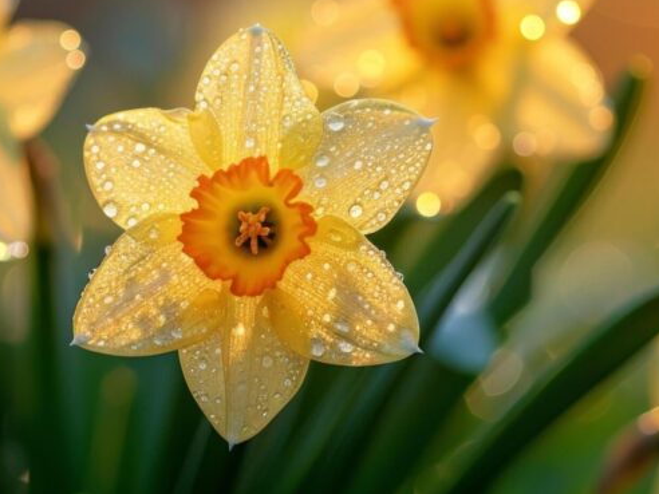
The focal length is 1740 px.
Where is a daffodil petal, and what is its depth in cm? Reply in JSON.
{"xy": [146, 296], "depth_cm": 33.0}
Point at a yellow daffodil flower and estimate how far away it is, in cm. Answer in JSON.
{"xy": [251, 234], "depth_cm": 33.4}
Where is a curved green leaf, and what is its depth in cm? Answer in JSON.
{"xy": [573, 390], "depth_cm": 39.2}
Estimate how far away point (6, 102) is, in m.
0.407
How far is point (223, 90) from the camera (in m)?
0.338
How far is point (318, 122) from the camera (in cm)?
33.7
